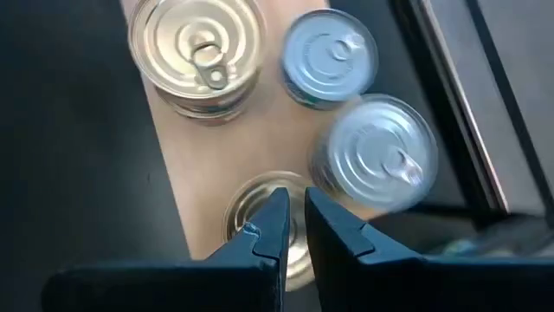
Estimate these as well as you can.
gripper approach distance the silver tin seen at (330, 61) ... 18 centimetres.
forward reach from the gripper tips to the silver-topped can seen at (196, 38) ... 11 centimetres.
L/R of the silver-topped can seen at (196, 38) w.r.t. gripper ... Left.
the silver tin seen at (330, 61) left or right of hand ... Right.
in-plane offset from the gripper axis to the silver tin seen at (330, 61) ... 4 centimetres to the right / 5 centimetres up.
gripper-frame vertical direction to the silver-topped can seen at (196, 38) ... Up.
